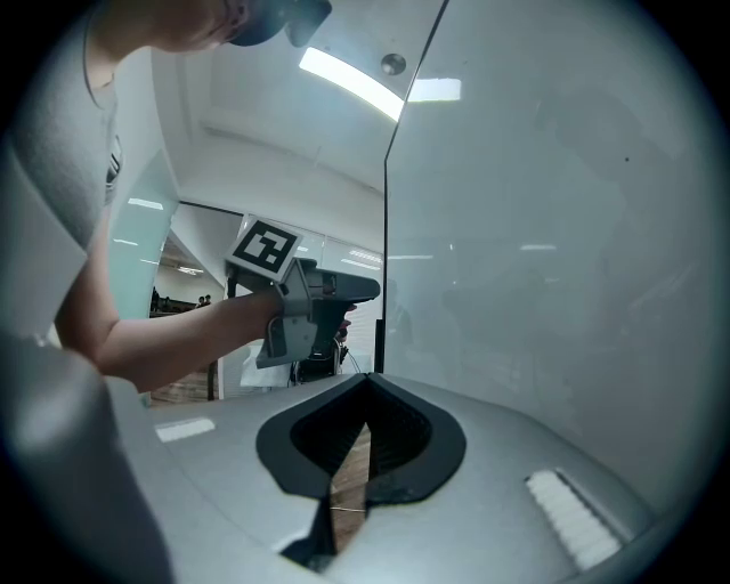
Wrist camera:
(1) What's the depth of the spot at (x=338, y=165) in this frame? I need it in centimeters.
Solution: 228.0
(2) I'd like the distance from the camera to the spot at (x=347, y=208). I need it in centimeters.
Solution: 258.4
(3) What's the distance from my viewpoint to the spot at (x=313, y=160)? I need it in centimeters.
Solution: 215.9
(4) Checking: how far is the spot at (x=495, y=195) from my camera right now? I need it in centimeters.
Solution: 11.9
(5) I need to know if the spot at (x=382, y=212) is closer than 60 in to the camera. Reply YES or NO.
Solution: NO.
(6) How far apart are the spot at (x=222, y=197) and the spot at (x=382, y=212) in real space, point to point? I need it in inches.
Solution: 97.7
